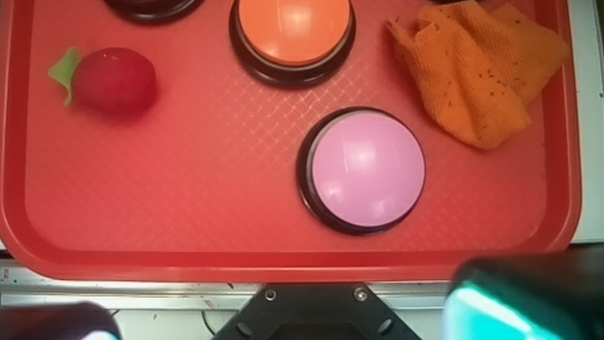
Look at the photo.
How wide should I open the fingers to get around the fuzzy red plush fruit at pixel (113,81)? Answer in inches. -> About 1.5 in.
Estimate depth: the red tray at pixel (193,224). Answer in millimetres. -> Its depth is about 279 mm.
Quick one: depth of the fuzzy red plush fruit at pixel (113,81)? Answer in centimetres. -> It's roughly 24.4 cm from the lens.
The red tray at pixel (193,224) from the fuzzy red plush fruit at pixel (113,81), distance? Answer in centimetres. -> I'd say 10.4 cm.
